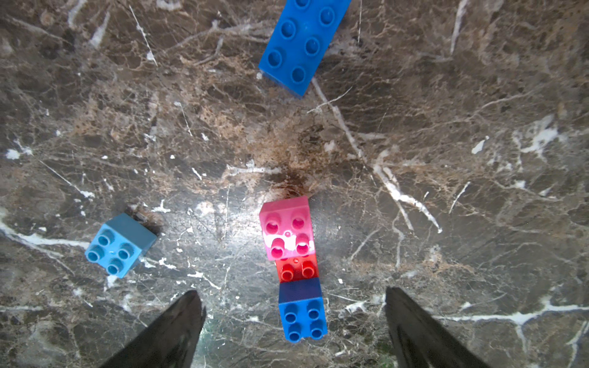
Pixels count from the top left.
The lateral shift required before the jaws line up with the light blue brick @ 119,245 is 5.2 in left.
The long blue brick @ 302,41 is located 5.2 in from the end effector's fingertips.
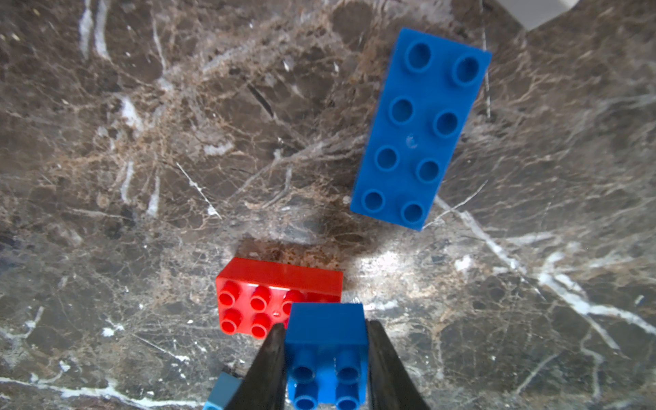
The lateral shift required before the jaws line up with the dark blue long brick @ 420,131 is 1.3 in right.
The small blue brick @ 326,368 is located 0.5 in from the end effector's fingertips.
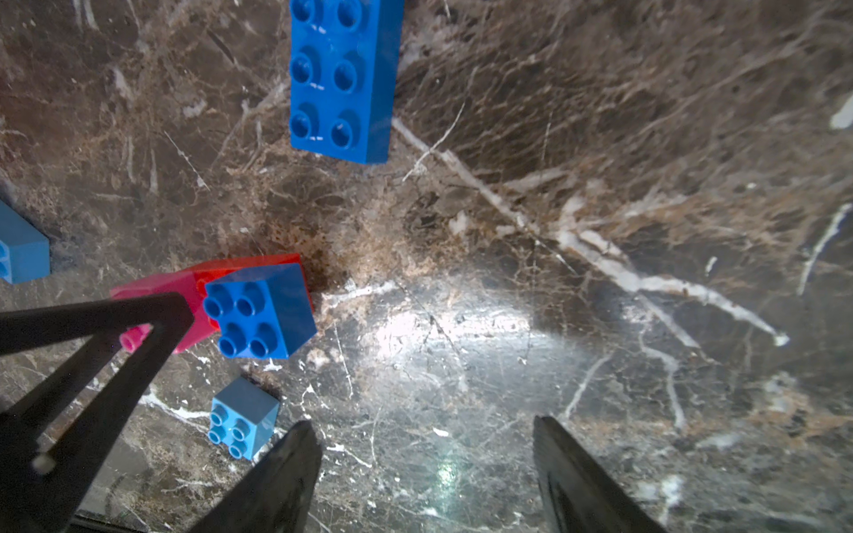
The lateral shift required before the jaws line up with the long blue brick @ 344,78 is 1.1 in left.
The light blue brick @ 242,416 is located 5.4 in from the end effector's fingertips.
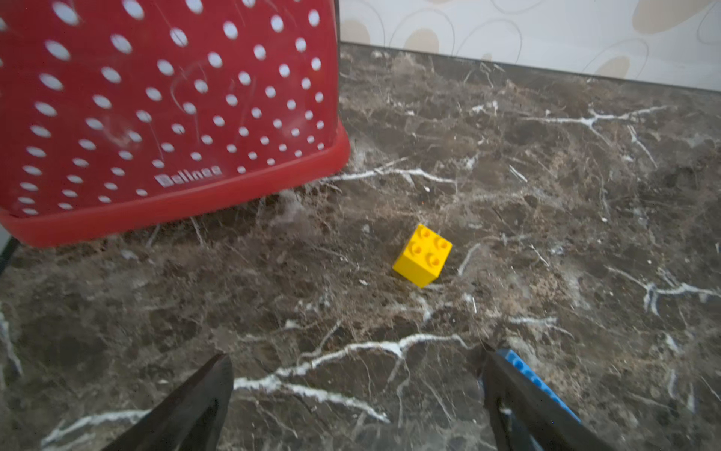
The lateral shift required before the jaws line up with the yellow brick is 2.1 in right.
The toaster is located 6.5 in from the end effector's fingertips.
